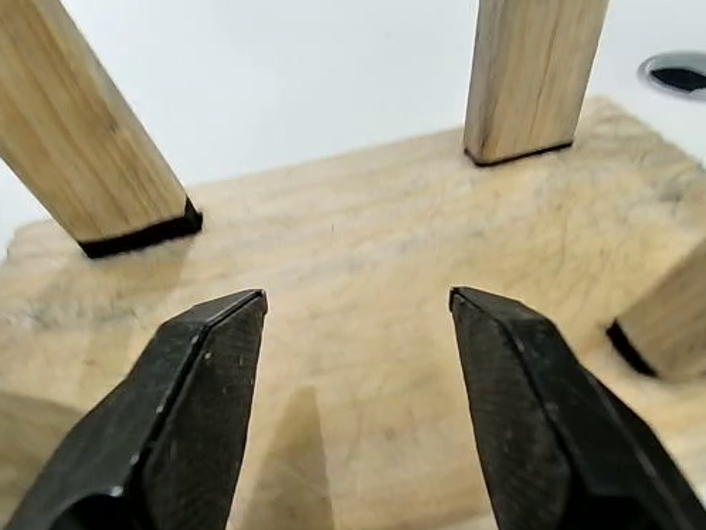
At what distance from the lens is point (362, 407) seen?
117 millimetres

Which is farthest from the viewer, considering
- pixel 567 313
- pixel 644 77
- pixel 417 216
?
pixel 644 77

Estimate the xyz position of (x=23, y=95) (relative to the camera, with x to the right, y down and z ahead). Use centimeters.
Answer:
(-10.9, -5.6, 14.6)

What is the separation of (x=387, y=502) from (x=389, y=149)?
0.153 meters

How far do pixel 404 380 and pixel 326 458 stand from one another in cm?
2.9

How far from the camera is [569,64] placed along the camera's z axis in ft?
0.560

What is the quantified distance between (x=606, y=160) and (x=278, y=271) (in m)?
0.147

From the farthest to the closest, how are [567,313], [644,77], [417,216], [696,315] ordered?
[644,77]
[417,216]
[567,313]
[696,315]

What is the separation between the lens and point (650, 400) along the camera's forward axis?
0.108 m

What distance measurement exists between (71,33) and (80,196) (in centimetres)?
5.6

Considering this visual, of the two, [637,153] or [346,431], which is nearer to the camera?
[346,431]

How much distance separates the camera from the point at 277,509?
0.338 ft

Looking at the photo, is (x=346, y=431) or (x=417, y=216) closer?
(x=346, y=431)

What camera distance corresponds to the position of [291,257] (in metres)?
0.164

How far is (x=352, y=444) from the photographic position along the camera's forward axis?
4.35 inches

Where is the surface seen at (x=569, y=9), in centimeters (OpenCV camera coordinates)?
(8.0, -9.5, 16.0)

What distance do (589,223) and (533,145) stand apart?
0.160 feet

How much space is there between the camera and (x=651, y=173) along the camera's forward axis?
174 mm

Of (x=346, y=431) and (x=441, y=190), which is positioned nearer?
(x=346, y=431)

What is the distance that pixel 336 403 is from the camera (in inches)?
4.69

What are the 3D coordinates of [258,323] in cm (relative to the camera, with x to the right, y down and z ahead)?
(-2.0, 1.3, 9.2)

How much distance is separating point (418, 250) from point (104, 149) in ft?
0.395

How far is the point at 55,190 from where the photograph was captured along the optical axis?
163 mm
